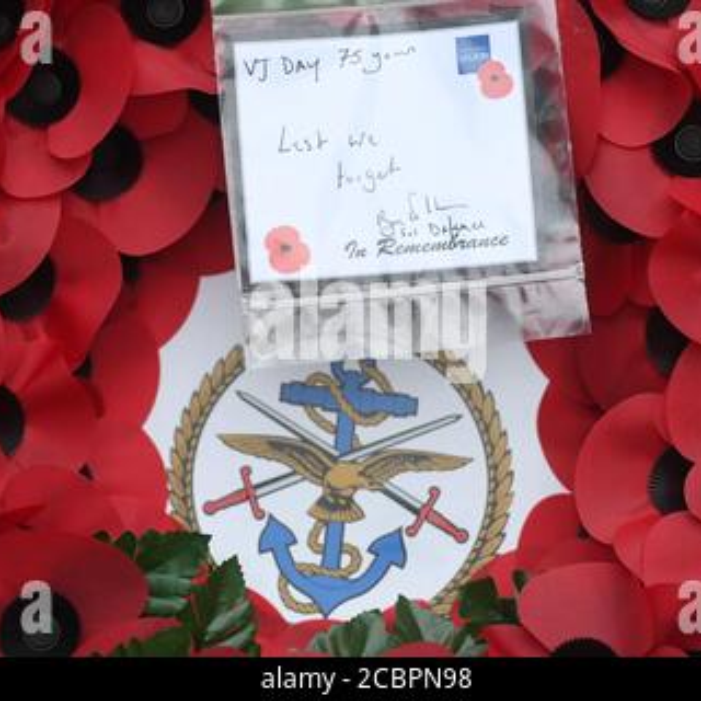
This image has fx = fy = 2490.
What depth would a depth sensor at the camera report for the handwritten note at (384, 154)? 32.6 inches.
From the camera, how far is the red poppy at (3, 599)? 31.0 inches.
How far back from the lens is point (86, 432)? 32.8 inches.
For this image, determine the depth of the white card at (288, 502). 33.1 inches.
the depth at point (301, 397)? 33.3 inches.
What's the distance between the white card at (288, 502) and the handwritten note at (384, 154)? 4.8 inches.
